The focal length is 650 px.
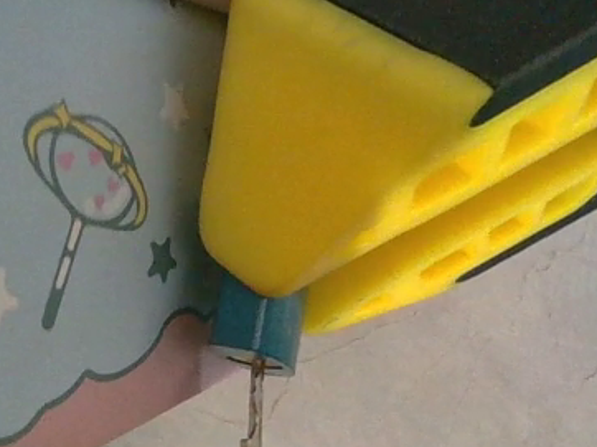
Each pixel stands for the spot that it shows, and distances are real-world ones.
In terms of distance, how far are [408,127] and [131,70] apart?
36mm

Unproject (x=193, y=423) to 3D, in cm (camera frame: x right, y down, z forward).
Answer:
(-3.7, 7.1, 22.6)

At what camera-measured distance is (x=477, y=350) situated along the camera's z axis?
1.117 feet

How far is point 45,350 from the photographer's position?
0.242 feet

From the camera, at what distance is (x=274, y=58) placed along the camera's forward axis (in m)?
0.081

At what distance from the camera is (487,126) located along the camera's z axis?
0.245 feet

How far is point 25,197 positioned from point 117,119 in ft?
0.056

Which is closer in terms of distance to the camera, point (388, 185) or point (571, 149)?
point (388, 185)

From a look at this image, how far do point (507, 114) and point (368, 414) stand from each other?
0.220 meters

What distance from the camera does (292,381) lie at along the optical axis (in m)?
0.261

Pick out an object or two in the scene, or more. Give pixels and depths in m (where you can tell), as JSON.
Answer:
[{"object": "padlock", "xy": [258, 325], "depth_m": 0.091}, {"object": "key", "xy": [256, 414]}]

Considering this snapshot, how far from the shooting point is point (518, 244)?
0.125 metres

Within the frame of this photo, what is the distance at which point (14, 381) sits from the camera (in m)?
0.070

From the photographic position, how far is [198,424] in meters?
0.227

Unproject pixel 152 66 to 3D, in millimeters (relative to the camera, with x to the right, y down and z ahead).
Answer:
(-19, -21, 86)

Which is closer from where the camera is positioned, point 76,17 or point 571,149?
point 76,17

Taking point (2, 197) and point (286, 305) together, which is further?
point (286, 305)

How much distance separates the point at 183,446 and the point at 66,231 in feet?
0.535
